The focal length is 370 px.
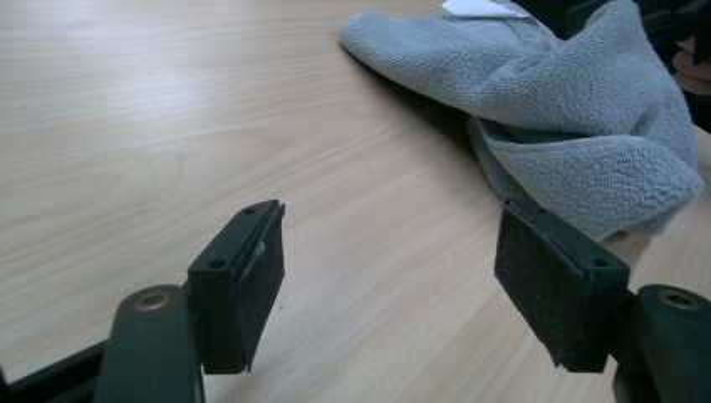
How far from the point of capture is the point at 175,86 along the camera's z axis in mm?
214

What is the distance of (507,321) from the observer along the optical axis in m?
0.180

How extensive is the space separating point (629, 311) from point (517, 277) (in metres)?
0.027

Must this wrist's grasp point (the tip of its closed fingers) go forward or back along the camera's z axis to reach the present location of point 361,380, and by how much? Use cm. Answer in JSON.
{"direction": "forward", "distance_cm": 2.7}

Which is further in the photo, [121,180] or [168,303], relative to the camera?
[121,180]

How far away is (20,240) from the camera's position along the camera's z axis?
0.135m

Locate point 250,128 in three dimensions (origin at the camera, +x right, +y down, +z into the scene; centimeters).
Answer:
(-6.1, -4.3, 21.1)

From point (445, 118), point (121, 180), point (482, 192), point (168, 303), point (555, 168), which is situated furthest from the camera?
point (445, 118)

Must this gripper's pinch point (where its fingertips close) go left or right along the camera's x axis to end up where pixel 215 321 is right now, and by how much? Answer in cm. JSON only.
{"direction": "left", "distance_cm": 3.6}

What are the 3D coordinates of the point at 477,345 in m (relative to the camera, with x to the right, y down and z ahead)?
(0.056, 0.066, 0.166)

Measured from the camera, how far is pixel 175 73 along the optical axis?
22.2cm

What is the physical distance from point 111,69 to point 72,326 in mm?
151

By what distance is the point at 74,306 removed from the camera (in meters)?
0.127

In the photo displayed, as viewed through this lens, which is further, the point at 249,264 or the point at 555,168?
the point at 555,168

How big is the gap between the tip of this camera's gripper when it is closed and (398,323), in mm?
67

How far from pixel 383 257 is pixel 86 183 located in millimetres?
138

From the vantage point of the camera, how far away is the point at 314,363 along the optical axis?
14.0 cm

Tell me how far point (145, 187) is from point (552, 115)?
0.694ft

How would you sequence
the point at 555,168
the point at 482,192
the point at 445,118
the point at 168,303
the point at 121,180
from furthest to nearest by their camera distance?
the point at 445,118 → the point at 482,192 → the point at 555,168 → the point at 121,180 → the point at 168,303

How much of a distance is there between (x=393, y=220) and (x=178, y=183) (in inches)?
4.33

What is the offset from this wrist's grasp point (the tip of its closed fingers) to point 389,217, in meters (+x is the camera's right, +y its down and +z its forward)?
(0.009, 0.001, 0.087)

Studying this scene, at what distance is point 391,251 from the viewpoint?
186mm

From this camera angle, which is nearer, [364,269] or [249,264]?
[249,264]

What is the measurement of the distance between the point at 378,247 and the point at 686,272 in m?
0.226

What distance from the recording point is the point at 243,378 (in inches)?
5.07

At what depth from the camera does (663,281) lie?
0.236m

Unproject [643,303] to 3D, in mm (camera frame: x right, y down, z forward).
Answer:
(50, 17, 62)
